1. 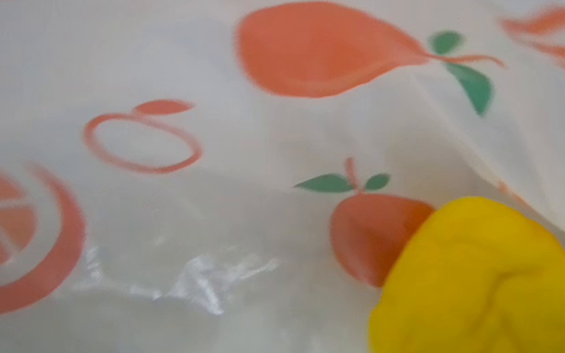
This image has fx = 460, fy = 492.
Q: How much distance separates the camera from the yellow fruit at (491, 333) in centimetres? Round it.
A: 13 centimeters
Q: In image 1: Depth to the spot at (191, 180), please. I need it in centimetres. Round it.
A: 20 centimeters
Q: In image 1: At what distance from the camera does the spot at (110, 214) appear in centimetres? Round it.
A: 20 centimeters
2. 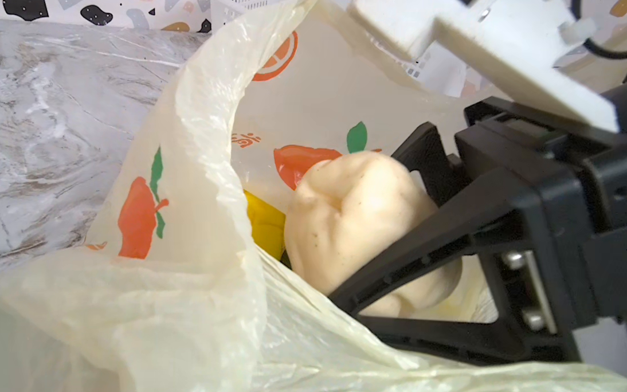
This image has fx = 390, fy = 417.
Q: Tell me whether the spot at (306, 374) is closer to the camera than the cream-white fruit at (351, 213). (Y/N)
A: Y
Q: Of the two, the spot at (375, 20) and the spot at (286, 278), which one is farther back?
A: The spot at (375, 20)
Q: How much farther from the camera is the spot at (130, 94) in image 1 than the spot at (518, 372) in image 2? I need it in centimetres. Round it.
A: 7 centimeters
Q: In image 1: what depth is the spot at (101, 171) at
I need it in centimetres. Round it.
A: 21 centimeters
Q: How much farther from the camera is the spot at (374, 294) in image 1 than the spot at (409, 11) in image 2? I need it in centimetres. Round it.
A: 4 centimeters
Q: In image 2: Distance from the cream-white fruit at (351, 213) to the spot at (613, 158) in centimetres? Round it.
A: 8 centimeters
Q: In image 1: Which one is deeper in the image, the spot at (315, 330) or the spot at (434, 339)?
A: The spot at (315, 330)
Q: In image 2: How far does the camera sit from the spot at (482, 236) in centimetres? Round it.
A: 14 centimeters
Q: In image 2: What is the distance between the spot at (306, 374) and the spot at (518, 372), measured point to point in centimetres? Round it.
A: 7 centimeters
